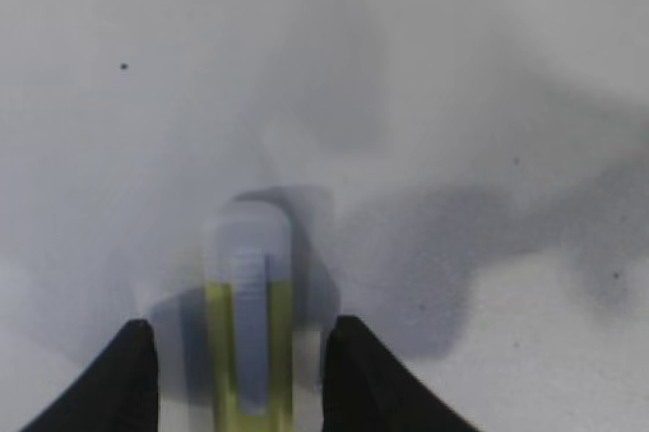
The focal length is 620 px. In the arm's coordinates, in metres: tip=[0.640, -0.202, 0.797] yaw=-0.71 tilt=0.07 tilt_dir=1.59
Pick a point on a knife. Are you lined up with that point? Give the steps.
Knife: pixel (251, 358)
Where the gripper would land: (238, 337)
Error right in the image ≈ 0.003 m
Error up in the image ≈ 0.001 m
Image right, in the arm's axes = (cos(yaw), sin(yaw)) = (cos(-0.71), sin(-0.71)) = (0.758, -0.652)
Image up, in the arm's axes = (-sin(yaw), cos(yaw)) = (0.652, 0.758)
Move = error right × image right + error up × image up = 0.003 × (0.758, -0.652) + 0.001 × (0.652, 0.758) = (0.003, -0.001) m
New position = tip + move = (0.640, -0.202) + (0.003, -0.001) = (0.643, -0.203) m
Length of the move = √(0.003² + (-0.001)²) = 0.003 m
Lined up (within 0.02 m)? 0.003 < 0.02, so yes
